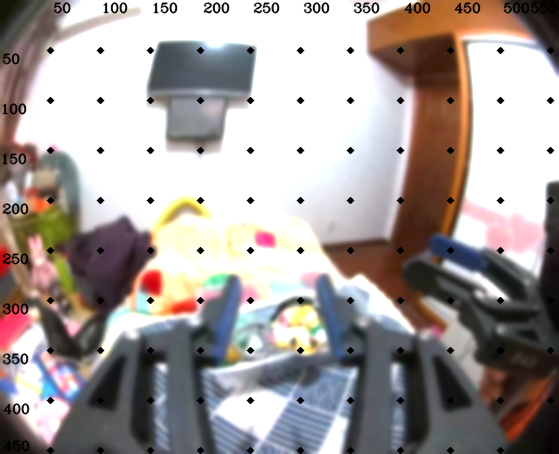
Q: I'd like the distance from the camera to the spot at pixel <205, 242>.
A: 76cm
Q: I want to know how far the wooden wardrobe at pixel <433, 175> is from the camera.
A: 169cm
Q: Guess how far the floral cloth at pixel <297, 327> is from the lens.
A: 26cm
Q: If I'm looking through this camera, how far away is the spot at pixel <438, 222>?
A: 168cm
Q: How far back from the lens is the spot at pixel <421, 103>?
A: 165cm
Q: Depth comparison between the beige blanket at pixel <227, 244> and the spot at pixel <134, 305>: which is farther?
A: The beige blanket at pixel <227, 244>
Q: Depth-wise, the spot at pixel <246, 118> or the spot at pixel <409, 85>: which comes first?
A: The spot at pixel <246, 118>
